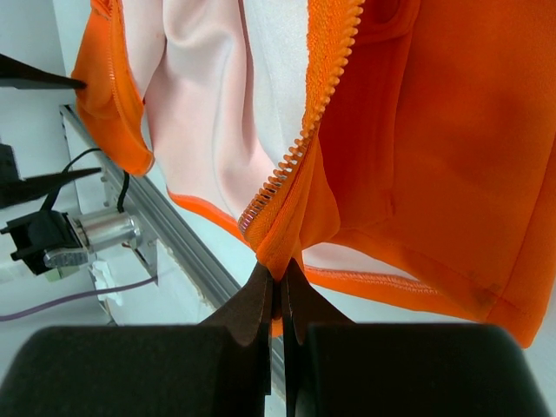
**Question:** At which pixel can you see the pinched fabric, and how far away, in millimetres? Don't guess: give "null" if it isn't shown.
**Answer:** (282,252), 124 mm

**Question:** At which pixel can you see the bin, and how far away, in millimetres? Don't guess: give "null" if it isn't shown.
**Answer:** null

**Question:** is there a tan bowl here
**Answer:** Nope.

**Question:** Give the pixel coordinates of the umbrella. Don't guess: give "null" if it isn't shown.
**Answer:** null

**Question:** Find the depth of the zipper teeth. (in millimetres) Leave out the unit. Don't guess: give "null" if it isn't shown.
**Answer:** 117

